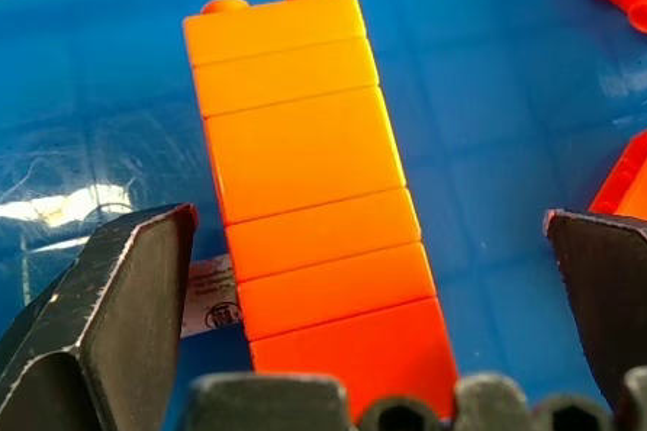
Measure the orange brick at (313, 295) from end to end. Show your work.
Actual size ≈ 3.1 cm
Edge pixels: (242, 313), (428, 267)
Apparent size = √((428 - 242)² + (313 - 267)²) = 192 px
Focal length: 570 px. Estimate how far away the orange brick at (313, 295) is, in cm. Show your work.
Depth = focal length · actual size / apparent size = 570 · 3.1 / 192 = 9.2 cm
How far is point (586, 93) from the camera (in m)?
0.143
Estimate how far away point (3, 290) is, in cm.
11.8
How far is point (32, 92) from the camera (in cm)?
12.7
